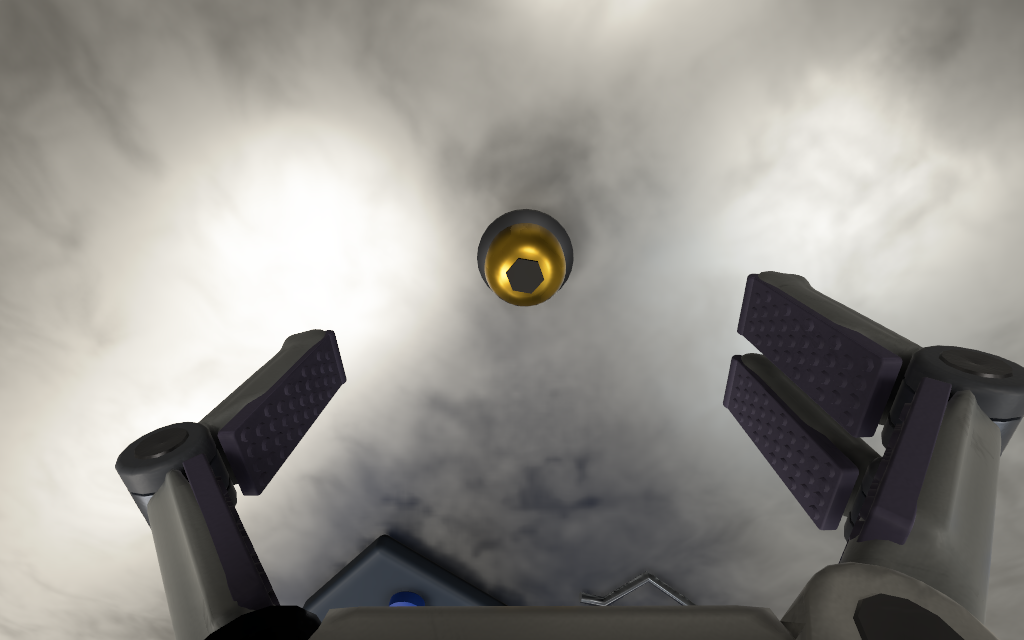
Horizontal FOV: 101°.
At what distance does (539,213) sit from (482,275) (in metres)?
0.049

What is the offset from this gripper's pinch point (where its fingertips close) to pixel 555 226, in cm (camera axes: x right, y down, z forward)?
(1.8, -6.1, 10.4)

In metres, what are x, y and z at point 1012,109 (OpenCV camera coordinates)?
(0.248, -0.104, 0.208)

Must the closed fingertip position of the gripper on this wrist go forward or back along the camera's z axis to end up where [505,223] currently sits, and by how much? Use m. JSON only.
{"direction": "forward", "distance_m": 0.103}

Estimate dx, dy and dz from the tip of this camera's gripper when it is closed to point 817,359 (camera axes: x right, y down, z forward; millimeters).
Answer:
(59, 0, -39)

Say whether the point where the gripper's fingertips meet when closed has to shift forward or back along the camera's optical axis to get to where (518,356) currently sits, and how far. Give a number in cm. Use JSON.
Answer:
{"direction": "forward", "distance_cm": 14.6}

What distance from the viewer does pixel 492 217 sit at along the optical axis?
23.8 centimetres

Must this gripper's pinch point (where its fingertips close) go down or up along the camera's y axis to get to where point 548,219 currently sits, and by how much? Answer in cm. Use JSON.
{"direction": "up", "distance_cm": 6.4}

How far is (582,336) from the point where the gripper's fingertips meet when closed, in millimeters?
144

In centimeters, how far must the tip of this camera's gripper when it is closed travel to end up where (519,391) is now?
16.3

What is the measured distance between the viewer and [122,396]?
0.982ft

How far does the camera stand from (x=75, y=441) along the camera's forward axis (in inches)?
12.54

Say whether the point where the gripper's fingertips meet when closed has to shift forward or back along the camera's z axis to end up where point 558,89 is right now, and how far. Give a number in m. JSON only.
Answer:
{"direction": "forward", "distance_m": 0.080}

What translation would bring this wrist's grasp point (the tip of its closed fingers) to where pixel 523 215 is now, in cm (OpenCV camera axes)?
(0.0, -6.6, 10.2)

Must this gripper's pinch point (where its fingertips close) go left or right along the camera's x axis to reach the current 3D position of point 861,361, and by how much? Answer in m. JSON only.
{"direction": "right", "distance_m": 0.059}

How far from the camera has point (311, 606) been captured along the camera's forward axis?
371 millimetres

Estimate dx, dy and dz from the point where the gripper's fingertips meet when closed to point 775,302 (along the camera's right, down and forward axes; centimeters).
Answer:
(5.9, -1.3, -2.5)

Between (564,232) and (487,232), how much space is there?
4.3cm

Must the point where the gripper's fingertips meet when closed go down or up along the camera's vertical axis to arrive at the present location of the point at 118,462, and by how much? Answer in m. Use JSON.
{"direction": "down", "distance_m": 0.018}
